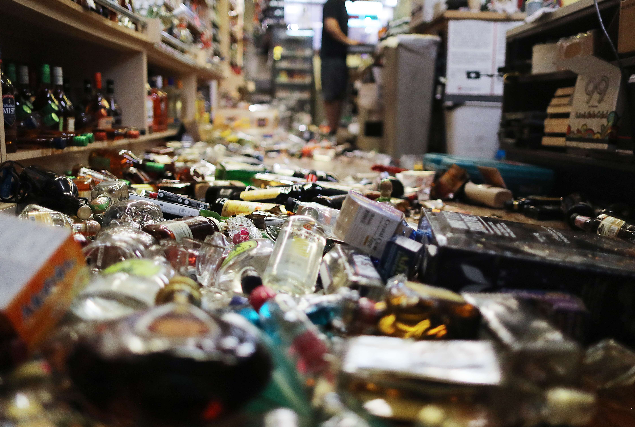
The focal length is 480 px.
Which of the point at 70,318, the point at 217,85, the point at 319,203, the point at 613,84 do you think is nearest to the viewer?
the point at 70,318

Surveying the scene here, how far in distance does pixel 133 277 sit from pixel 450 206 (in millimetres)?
1804

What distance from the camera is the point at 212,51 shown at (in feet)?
20.3

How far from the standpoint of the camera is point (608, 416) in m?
0.75

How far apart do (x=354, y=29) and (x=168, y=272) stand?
35.4ft

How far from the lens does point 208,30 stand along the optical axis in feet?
19.3

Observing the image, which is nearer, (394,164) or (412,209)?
(412,209)

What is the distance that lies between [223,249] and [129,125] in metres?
2.41

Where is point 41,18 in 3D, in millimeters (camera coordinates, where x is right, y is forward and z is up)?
(-1176, 2055, 833)

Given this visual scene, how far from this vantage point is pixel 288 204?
173 centimetres

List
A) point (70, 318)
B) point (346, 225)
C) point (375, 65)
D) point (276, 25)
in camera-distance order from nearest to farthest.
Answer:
1. point (70, 318)
2. point (346, 225)
3. point (375, 65)
4. point (276, 25)

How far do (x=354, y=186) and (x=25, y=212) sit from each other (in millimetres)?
1392

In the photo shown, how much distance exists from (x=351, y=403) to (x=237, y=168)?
1.99 m

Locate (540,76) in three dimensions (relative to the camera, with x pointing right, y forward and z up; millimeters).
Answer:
(1433, 3041, 882)

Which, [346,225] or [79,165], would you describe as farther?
[79,165]

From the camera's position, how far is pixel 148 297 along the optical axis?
32.4 inches

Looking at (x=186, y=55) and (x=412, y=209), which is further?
(x=186, y=55)

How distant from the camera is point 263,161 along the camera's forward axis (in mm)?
3751

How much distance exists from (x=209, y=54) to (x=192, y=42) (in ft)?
2.91

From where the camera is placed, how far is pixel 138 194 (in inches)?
68.8

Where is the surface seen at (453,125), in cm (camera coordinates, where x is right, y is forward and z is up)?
(127, 445, 82)

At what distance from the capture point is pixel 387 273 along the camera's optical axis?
114 centimetres

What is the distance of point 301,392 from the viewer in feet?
2.07
